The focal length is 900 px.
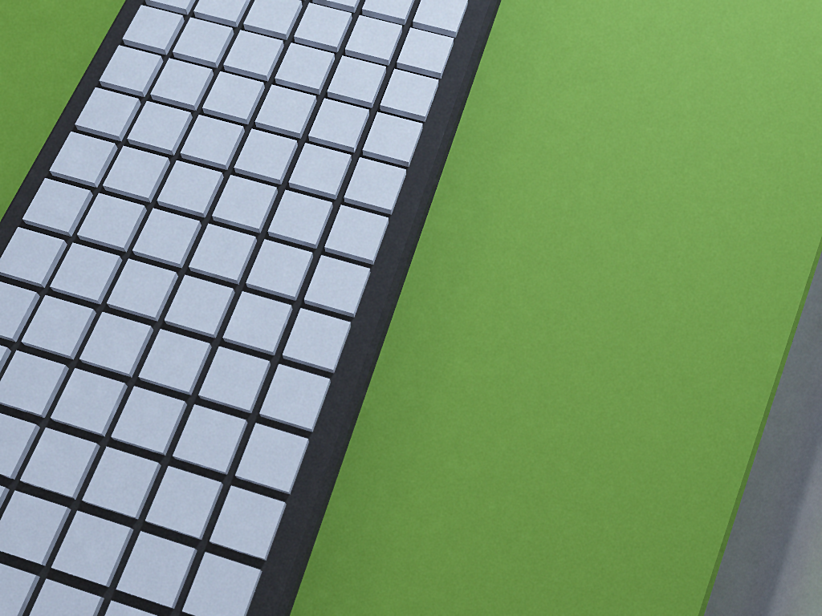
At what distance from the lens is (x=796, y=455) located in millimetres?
307

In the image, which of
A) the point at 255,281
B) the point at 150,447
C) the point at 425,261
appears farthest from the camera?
the point at 425,261

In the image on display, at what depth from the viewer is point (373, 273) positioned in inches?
11.09

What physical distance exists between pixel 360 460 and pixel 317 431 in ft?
0.063

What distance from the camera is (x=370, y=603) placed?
0.255m

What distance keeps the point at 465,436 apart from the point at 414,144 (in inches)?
3.85

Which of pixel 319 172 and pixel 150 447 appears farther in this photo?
pixel 319 172

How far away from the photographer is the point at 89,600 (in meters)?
0.238

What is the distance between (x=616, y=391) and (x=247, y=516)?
0.119m

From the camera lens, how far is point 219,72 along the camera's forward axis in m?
0.309

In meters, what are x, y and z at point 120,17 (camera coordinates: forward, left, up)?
(0.323, 0.105, 0.105)

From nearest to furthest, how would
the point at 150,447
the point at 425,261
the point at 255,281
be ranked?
the point at 150,447 → the point at 255,281 → the point at 425,261

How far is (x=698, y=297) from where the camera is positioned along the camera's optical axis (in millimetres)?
294

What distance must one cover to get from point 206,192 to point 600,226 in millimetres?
132

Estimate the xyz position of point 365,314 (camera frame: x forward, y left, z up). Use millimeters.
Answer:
(276, 14, -2)

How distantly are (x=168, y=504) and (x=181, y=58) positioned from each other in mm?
157

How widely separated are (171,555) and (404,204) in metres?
0.129

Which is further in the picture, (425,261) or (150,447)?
(425,261)

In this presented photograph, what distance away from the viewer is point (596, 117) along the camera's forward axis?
32.3 cm

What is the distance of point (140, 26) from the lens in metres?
0.317

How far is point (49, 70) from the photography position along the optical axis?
0.330 m

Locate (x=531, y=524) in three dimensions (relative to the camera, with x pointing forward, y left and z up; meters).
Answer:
(0.264, -0.035, -0.064)
